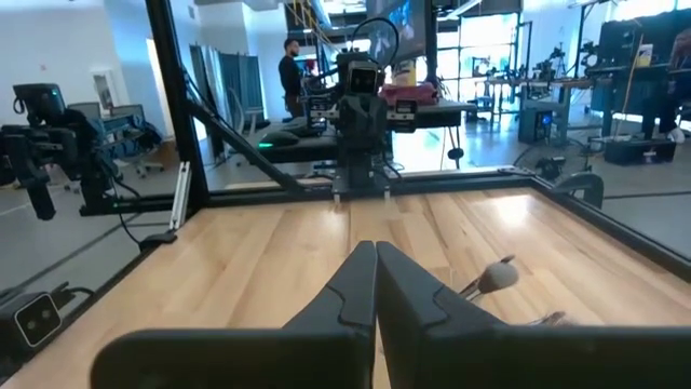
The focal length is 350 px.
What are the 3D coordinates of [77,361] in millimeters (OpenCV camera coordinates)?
(-271, 167, 354)

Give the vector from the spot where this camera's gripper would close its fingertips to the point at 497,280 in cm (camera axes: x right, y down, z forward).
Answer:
(9.6, 3.8, 13.1)

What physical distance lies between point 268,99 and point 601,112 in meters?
4.19

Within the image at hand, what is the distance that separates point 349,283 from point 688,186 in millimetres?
3768

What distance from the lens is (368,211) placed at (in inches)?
26.74

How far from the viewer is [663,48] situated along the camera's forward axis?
11.326 feet

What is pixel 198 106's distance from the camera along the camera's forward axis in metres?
0.71

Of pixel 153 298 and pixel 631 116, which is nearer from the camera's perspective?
pixel 153 298

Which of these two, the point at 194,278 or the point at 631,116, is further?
the point at 631,116

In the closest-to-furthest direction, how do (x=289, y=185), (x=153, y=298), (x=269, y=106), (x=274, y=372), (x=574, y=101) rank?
(x=274, y=372)
(x=153, y=298)
(x=289, y=185)
(x=574, y=101)
(x=269, y=106)

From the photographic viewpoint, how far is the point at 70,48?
422.6 cm

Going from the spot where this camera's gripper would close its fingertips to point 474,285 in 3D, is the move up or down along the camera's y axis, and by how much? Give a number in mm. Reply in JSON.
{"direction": "down", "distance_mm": 47}

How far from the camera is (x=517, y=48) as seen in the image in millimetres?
4449

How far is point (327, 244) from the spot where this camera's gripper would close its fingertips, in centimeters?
45.8

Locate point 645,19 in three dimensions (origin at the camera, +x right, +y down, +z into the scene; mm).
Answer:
(3067, -1797, 3530)

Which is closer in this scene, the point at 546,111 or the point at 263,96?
the point at 546,111

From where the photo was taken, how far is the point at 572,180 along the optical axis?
65.0cm

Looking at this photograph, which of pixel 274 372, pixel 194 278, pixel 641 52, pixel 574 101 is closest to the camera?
pixel 274 372

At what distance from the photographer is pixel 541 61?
4.45 meters

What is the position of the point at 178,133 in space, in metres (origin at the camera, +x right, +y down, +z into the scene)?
(-0.337, -0.131, 0.718)

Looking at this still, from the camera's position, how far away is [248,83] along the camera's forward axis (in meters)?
5.04

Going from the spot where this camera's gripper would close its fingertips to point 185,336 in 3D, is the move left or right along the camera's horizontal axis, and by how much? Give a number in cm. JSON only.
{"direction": "left", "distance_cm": 2.6}

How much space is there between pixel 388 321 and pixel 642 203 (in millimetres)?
3226

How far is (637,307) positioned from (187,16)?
5825 mm

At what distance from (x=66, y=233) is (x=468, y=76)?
4753mm

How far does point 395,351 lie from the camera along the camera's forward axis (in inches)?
3.23

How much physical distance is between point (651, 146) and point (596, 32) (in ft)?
5.12
